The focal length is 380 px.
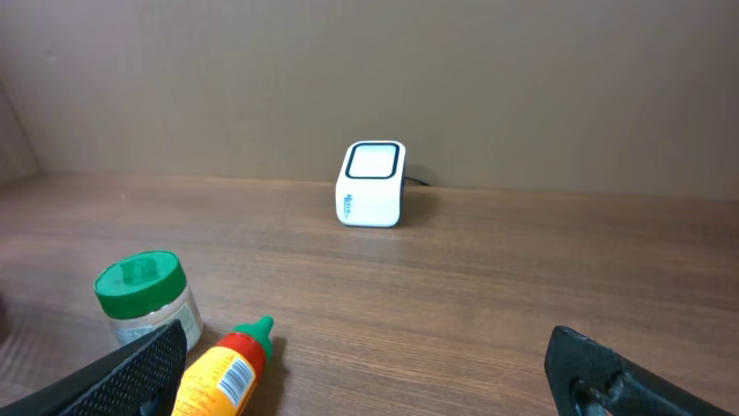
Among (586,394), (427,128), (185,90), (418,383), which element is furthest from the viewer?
(185,90)

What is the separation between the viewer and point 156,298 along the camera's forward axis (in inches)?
11.68

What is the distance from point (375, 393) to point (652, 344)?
23.5cm

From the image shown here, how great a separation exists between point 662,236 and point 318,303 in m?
0.42

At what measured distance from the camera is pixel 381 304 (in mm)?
381

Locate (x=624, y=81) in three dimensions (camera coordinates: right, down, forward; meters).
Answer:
(0.345, -0.167, 0.495)

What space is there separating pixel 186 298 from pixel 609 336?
1.208 feet

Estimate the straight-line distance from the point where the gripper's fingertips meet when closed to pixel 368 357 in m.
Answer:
0.24

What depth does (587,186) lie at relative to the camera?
0.57m

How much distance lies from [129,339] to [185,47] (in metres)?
0.53

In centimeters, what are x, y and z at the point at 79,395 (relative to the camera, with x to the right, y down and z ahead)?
(-4.7, 3.1, 6.1)

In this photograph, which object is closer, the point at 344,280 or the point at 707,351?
the point at 707,351

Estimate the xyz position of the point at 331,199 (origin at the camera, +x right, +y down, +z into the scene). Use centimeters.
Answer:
(-5.6, -1.2, 61.9)

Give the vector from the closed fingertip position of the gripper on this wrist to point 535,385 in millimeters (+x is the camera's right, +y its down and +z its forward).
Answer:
(129, 102, 189)

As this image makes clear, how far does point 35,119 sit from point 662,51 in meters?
1.17

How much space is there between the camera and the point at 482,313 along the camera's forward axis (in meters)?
0.36

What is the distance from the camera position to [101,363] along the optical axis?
0.228 feet

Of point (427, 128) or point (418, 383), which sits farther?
point (427, 128)

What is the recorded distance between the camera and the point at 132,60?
0.69 meters

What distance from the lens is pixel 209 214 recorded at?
23.69 inches

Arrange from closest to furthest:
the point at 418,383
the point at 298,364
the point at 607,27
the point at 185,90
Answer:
the point at 418,383, the point at 298,364, the point at 607,27, the point at 185,90

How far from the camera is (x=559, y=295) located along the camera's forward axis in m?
0.37

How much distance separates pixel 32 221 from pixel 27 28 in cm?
39.3

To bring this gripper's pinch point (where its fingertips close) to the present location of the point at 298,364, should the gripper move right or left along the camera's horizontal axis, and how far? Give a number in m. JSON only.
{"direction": "left", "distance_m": 0.057}

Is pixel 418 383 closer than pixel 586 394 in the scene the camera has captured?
No

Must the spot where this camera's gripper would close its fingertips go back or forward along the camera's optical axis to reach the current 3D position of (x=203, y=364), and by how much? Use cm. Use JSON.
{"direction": "forward", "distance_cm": 16.9}

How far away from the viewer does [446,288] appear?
1.301 ft
